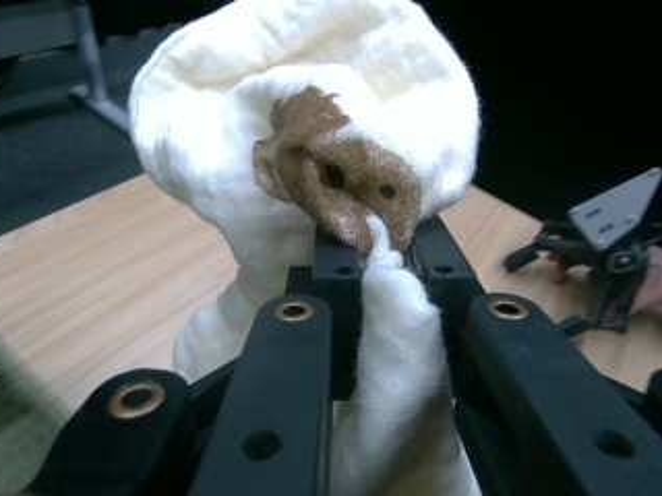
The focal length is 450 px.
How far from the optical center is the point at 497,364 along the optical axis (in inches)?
2.55

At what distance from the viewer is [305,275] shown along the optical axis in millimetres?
97

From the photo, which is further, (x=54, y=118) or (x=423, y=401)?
(x=54, y=118)

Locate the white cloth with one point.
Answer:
(317, 114)

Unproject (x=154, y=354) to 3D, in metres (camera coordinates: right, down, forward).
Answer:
(-0.149, 0.090, 0.382)

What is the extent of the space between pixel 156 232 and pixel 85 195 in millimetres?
1130

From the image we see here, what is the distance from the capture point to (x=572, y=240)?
1.576 ft

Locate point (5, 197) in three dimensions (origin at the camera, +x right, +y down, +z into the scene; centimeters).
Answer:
(-98.5, -15.3, 137.2)

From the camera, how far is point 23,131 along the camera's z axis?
162.1 centimetres

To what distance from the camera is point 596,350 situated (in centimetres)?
46.2

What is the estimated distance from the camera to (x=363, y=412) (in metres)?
0.085

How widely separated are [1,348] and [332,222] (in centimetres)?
27.4

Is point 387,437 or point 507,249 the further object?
point 507,249

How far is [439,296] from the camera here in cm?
8.6

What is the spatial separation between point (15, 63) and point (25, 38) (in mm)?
496

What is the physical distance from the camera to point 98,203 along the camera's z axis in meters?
0.499

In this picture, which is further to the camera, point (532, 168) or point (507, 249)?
point (532, 168)

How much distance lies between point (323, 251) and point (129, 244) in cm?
42.5
